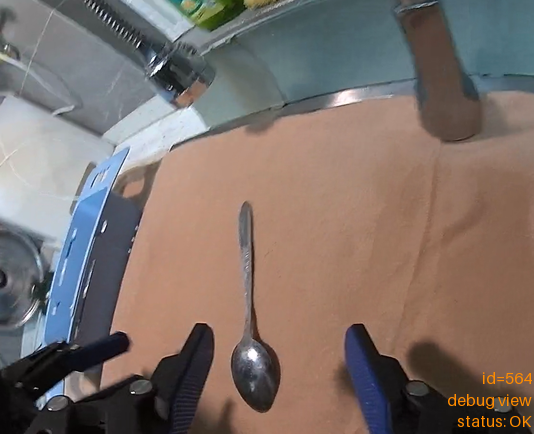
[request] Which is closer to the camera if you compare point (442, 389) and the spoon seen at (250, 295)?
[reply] Going with point (442, 389).
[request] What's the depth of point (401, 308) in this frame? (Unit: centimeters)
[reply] Approximately 14.5 cm.
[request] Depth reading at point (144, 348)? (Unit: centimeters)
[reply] That's 26.8 cm.
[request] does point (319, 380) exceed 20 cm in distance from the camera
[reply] no
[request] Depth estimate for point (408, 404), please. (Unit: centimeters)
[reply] That's 6.3 cm.
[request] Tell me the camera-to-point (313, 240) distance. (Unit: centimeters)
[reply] It's about 19.8 cm away.
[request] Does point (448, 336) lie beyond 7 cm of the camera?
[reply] yes
